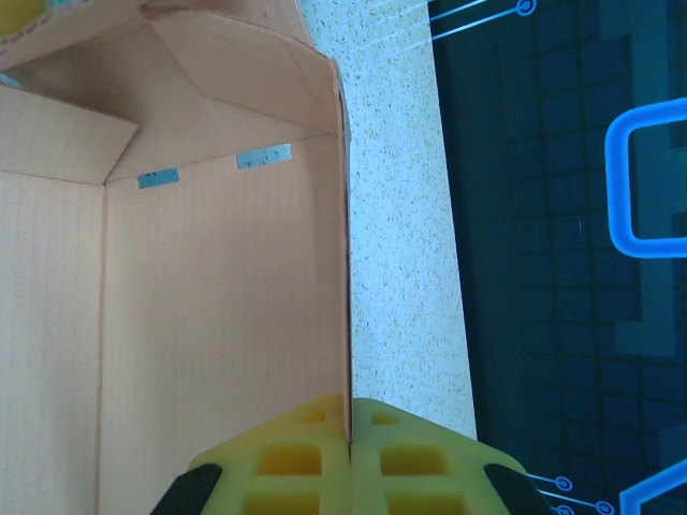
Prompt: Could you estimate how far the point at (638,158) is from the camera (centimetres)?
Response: Close to 36.7 cm.

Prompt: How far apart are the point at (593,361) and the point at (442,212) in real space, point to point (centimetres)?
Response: approx 21.6 cm

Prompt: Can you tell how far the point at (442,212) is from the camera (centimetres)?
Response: 42.8 cm.

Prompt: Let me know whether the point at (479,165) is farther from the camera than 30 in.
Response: No

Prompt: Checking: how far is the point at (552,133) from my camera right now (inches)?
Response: Around 15.8 in.

